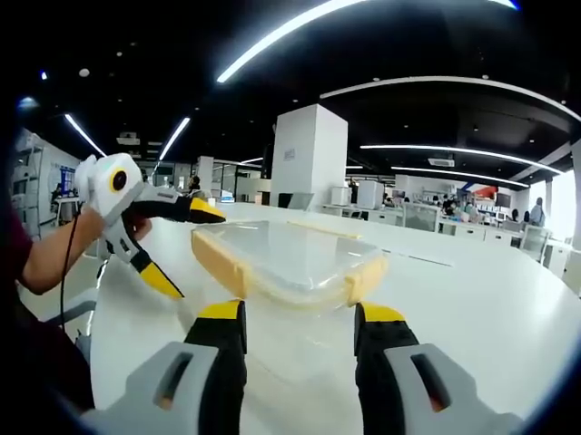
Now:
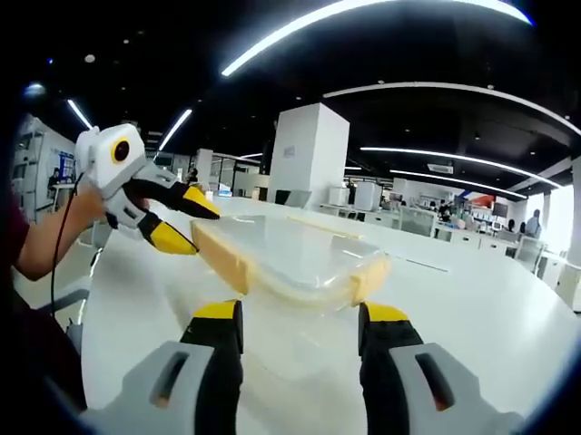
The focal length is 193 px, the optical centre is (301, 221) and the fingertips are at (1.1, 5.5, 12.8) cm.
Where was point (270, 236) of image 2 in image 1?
[271, 240]
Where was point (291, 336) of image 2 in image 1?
[291, 337]
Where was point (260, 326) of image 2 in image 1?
[260, 330]
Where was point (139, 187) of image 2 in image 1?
[142, 207]
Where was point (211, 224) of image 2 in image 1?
[212, 232]
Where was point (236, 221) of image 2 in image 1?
[238, 228]
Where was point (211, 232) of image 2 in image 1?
[211, 240]
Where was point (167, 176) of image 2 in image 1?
[169, 193]
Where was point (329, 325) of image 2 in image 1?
[327, 326]
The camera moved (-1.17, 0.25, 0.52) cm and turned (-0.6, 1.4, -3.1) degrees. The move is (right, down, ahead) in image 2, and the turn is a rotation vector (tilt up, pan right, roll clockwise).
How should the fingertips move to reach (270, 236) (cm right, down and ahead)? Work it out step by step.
Match in image 1: (271, 240)
Lens distortion: small
Corrected for the turn = (271, 240) rotated by (0.6, -1.4, 3.1) degrees = (265, 236)
Shift in x = 265 - 270 = -5 px, too small to triangulate
Depth ~ 16.2 cm
Right of the camera = (x - centre x) * depth / focal length = (270 - 301) * 16.2 / 193 = -2.6 cm
Down from the camera = (y - centre y) * depth / focal length = (236 - 221) * 16.2 / 193 = 1.3 cm
Offset = (right, down, depth) - fingertips = (-2.6, 1.3, 16.2) - (1.1, 5.5, 12.8) = (-3.7, -4.2, 3.4) cm
Would closing now pinch that exact spot? no
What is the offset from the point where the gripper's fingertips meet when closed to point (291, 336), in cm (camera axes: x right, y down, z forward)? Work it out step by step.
Match in image 1: (291, 337)
Lens distortion: too large to triangulate
Depth ~ 14.6 cm
Right of the camera ~ -0.8 cm
Down from the camera ~ 10.1 cm
Offset = (right, down, depth) - fingertips = (-0.8, 10.1, 14.6) - (1.1, 5.5, 12.8) = (-1.9, 4.6, 1.8) cm
Would closing now pinch that exact spot? no
